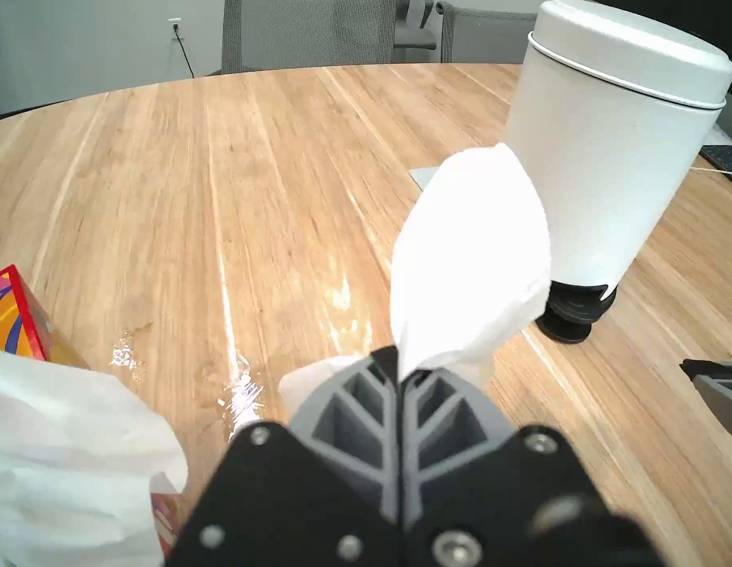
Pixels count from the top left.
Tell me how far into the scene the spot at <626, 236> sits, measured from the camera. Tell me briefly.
Somewhere near 30.9 centimeters.
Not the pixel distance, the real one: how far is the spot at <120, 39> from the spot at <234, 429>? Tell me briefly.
roughly 265.5 centimeters
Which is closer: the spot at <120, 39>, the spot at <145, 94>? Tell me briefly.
The spot at <145, 94>, by the look of it.
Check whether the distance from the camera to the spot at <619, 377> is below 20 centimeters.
no
